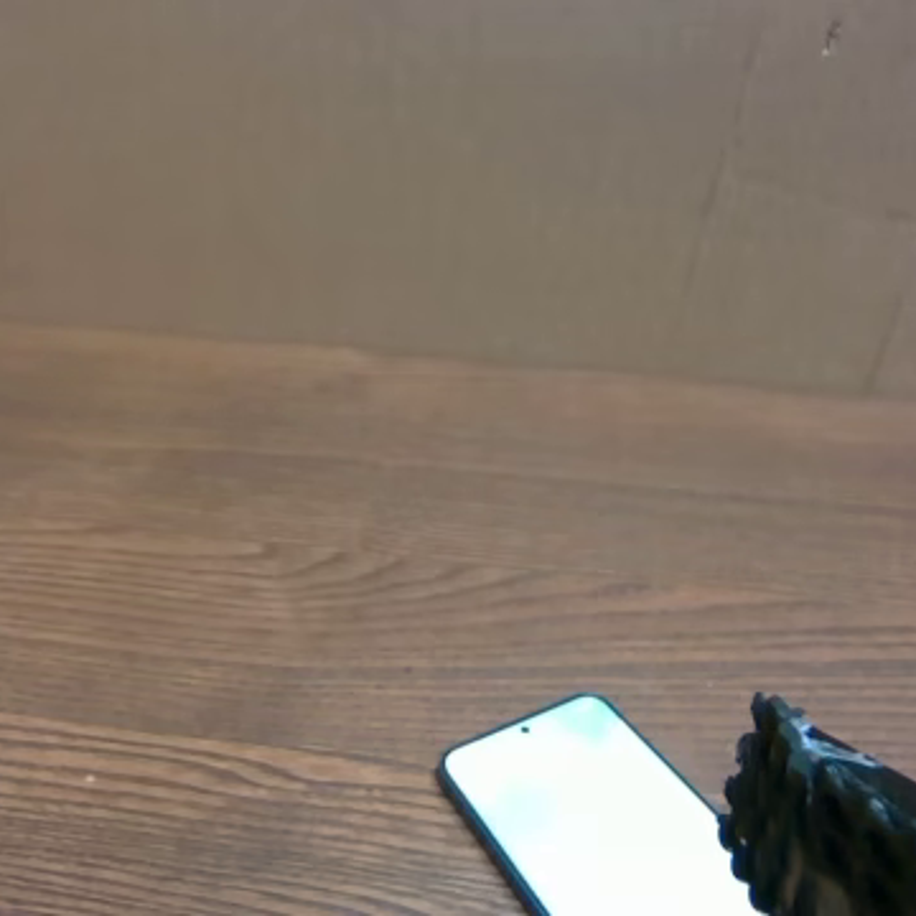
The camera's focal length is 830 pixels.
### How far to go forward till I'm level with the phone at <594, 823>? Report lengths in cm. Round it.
approximately 12 cm

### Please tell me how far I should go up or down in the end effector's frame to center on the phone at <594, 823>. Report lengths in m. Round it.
down by 0.15 m

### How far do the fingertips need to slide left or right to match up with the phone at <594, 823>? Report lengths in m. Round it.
right by 0.08 m

